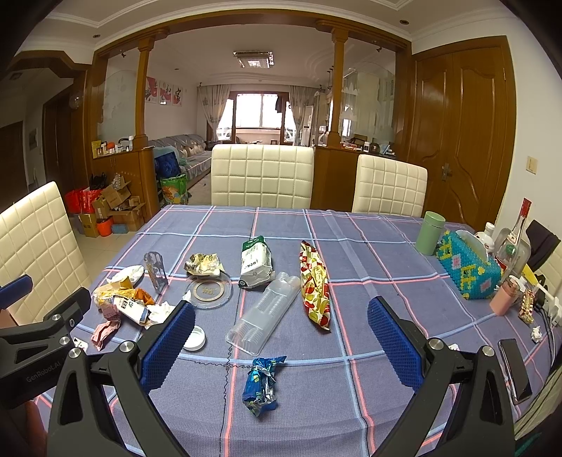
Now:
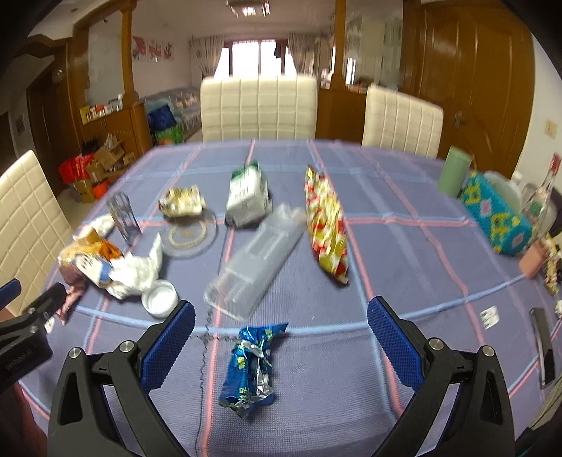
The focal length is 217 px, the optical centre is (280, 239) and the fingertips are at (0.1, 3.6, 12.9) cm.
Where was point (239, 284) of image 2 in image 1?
[252, 330]
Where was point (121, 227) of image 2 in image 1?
[154, 279]
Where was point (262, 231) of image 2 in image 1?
[267, 293]
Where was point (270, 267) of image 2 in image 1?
[274, 319]
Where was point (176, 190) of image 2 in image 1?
[199, 255]
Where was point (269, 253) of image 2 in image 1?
[273, 309]
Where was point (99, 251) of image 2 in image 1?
[134, 296]
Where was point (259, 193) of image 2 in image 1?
[265, 263]
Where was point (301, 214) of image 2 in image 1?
[296, 280]
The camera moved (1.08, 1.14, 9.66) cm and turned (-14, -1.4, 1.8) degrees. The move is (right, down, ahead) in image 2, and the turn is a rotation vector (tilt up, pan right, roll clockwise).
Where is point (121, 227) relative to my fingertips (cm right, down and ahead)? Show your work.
Same point in image 1: (154, 279)
Lens distortion: too large to triangulate
Depth by eye ≈ 23.2 cm
Right of the camera ≈ -21.4 cm
Down from the camera ≈ -1.6 cm
Offset = (right, down, depth) - fingertips = (-21.4, -1.6, 23.2) - (0.1, 3.6, 12.9) = (-21.5, -5.2, 10.3) cm
Between the fingers? no
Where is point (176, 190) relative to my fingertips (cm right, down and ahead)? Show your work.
Same point in image 1: (199, 255)
Lens distortion: too large to triangulate
Depth by eye ≈ 28.5 cm
Right of the camera ≈ -15.4 cm
Down from the camera ≈ -7.2 cm
Offset = (right, down, depth) - fingertips = (-15.4, -7.2, 28.5) - (0.1, 3.6, 12.9) = (-15.5, -10.8, 15.6) cm
Between the fingers? no
